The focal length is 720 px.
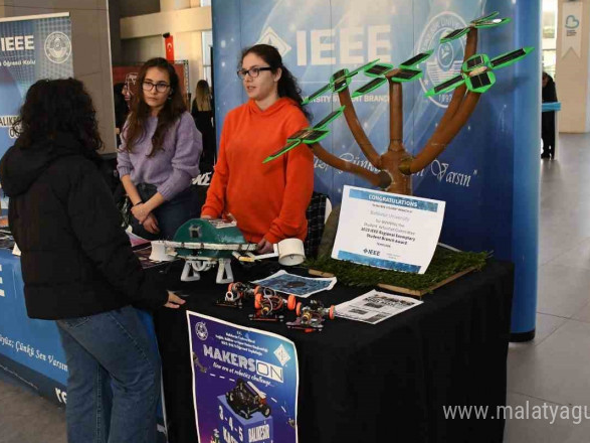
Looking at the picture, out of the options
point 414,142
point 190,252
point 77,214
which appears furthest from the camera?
point 414,142

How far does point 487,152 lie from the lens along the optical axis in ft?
10.7

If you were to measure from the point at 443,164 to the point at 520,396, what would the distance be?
1099 mm

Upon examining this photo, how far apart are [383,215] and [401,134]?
28 centimetres

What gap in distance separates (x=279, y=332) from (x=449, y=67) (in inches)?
75.1

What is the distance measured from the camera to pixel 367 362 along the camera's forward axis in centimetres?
176

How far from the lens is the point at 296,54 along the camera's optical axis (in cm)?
396

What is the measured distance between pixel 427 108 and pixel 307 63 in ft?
2.69

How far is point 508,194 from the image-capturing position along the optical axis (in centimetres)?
326

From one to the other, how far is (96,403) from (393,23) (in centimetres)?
228

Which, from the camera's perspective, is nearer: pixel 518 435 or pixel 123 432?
pixel 123 432

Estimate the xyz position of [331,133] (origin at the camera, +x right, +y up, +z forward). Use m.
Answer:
(0.20, 0.48, 3.93)

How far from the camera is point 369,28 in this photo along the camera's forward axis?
360cm

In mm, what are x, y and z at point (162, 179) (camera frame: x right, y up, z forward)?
(-546, 172, 2935)

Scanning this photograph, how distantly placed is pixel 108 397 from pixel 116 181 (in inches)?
125

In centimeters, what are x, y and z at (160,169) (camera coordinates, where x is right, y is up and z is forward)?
(-55, 21, 291)

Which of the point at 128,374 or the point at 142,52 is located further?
the point at 142,52

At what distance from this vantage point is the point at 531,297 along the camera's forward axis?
3.49 metres

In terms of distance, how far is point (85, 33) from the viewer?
824 cm

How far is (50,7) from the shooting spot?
7575 mm

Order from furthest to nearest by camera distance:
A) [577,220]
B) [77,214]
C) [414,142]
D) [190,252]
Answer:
[577,220] → [414,142] → [190,252] → [77,214]

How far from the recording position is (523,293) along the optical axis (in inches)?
136

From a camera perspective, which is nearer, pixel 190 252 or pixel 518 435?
pixel 190 252
